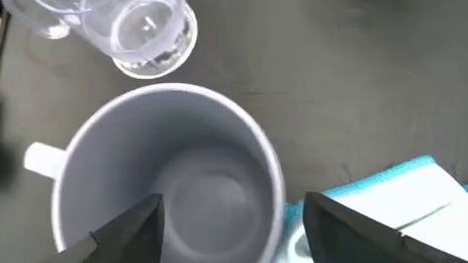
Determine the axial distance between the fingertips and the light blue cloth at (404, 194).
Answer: 4.3 cm.
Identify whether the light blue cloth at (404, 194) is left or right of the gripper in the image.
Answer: Right.
